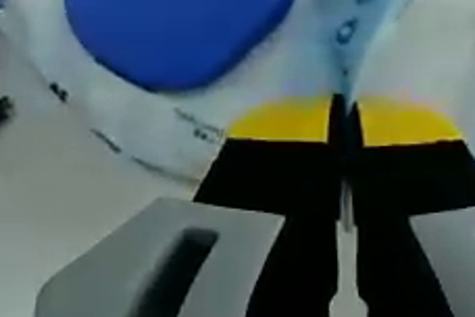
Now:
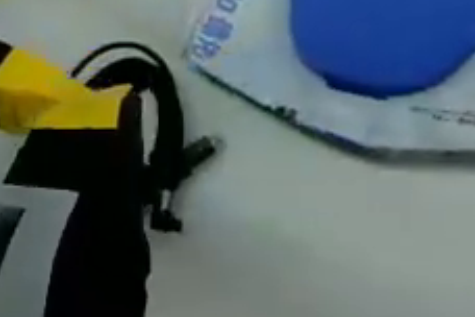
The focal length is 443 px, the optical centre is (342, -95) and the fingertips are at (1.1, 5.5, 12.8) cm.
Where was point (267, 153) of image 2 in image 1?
[45, 129]
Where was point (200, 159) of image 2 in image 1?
out of view
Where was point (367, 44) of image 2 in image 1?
[137, 12]
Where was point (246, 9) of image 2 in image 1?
out of view
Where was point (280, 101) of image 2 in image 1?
[53, 75]
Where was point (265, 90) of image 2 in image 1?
[42, 58]
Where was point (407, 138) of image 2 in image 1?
[163, 154]
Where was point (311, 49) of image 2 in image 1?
[78, 11]
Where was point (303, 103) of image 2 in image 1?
[71, 82]
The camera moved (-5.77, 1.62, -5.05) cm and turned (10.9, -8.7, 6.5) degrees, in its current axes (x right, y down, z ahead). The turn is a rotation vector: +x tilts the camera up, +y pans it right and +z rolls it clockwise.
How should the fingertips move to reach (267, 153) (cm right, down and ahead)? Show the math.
In image 1: (45, 129)
Lens distortion: too large to triangulate
Depth by eye ≈ 18.8 cm
Right of the camera ≈ -3.6 cm
Down from the camera ≈ 12.0 cm
Offset = (right, down, depth) - fingertips = (-3.6, 12.0, 18.8) - (1.1, 5.5, 12.8) = (-4.7, 6.5, 6.0) cm
If I closed now, would that point be between the fingertips? no
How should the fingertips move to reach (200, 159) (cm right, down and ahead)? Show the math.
In image 1: out of view, so can't triangulate
Depth by eye ≈ 18.9 cm
Right of the camera ≈ -7.2 cm
Down from the camera ≈ 12.9 cm
Offset = (right, down, depth) - fingertips = (-7.2, 12.9, 18.9) - (1.1, 5.5, 12.8) = (-8.3, 7.4, 6.1) cm
If I closed now, would that point be between the fingertips? no
